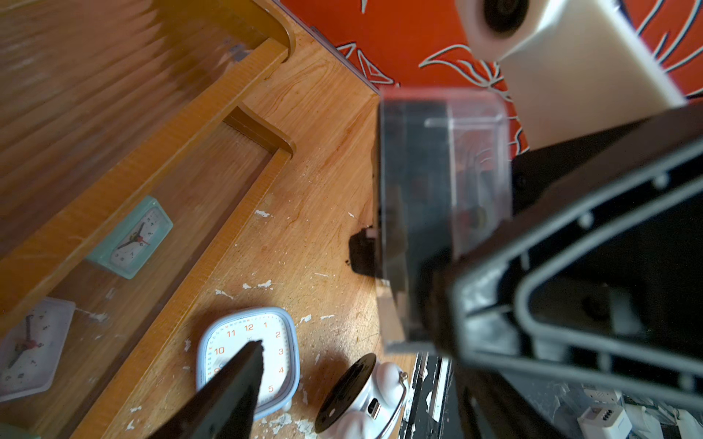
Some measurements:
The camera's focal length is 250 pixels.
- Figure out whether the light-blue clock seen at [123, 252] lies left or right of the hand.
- The light-blue clock seen at [123, 252]? left.
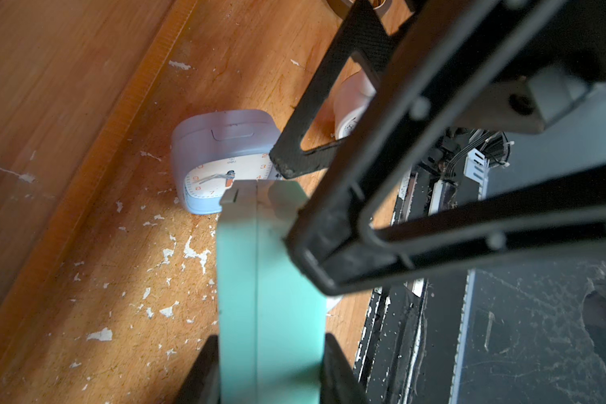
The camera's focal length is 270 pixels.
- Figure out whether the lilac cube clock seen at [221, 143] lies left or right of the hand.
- The lilac cube clock seen at [221, 143]? left.
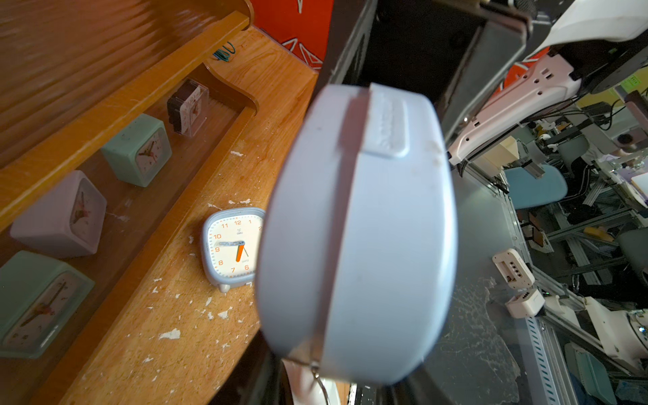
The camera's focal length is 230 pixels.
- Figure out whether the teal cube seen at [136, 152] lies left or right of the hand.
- The teal cube seen at [136, 152]? left.
